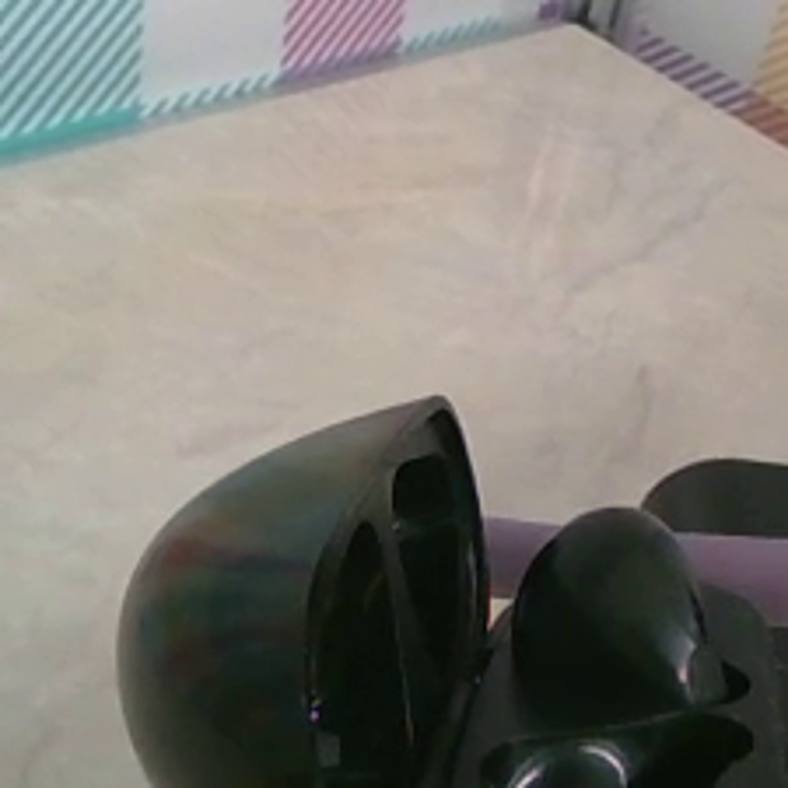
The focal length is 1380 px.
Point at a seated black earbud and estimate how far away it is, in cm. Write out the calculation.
Pixel: (607, 621)
Opposite edges: (512, 634), (697, 599)
Apparent span = √((697 - 512)² + (634 - 599)²) = 188 px
Real span ≈ 1.2 cm
Depth = focal length · real span / apparent span = 1380 · 1.2 / 188 = 8.8 cm
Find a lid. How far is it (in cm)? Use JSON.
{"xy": [306, 614], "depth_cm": 6.6}
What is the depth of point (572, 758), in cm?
7.8
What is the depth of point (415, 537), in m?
0.089
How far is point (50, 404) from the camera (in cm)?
47.1
